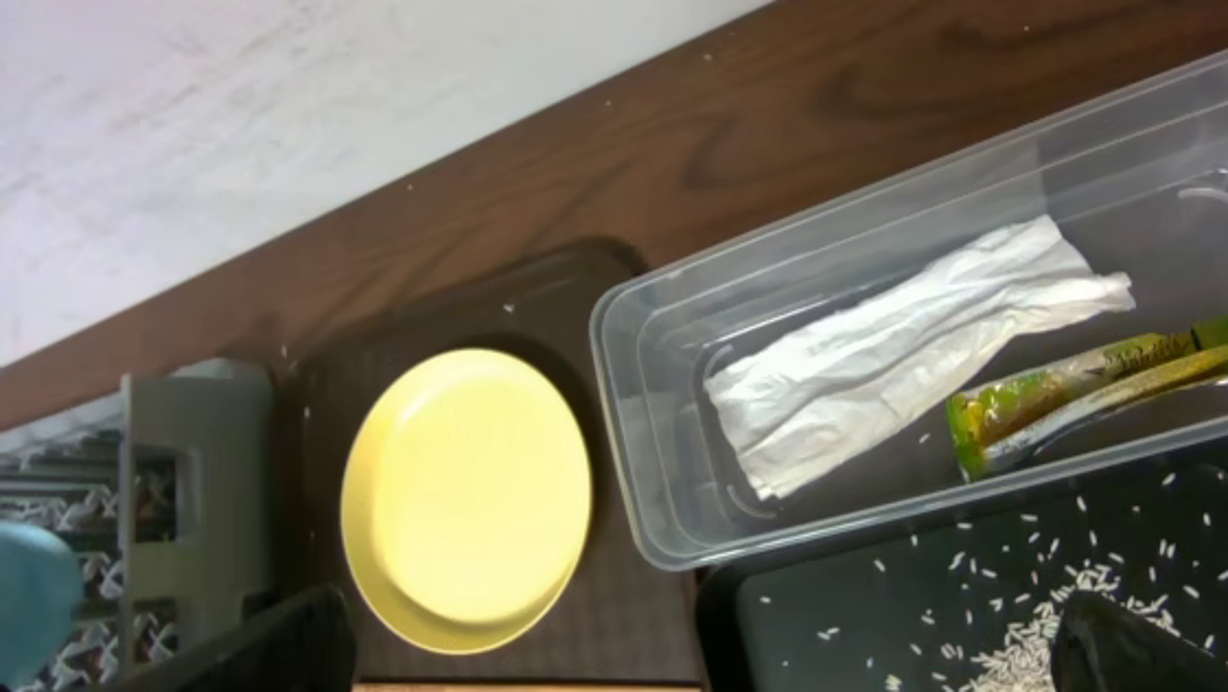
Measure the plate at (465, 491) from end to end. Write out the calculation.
Real size ≈ 18.7 cm
Opposite edges: (466, 351), (466, 653)
Size in the image = 653 − 351 = 302 px
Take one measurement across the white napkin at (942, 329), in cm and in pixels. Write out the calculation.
Real size ≈ 19.7 cm
Opposite edges: (734, 443), (1080, 255)
Size in the image = √((1080 − 734)² + (443 − 255)²) = 394 px
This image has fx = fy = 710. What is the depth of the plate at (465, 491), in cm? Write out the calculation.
Depth = focal length × real size ÷ size in the image = 710 × 18.7 ÷ 302 = 44.0 cm
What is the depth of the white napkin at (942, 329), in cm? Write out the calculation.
Depth = focal length × real size ÷ size in the image = 710 × 19.7 ÷ 394 = 35.5 cm
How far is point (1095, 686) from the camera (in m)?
0.085
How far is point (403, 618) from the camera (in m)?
0.447
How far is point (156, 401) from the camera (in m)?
0.456
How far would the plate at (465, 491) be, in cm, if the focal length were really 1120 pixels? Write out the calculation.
Depth = focal length × real size ÷ size in the image = 1120 × 18.7 ÷ 302 = 69.4 cm
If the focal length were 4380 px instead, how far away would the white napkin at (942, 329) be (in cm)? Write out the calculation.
Depth = focal length × real size ÷ size in the image = 4380 × 19.7 ÷ 394 = 219.0 cm
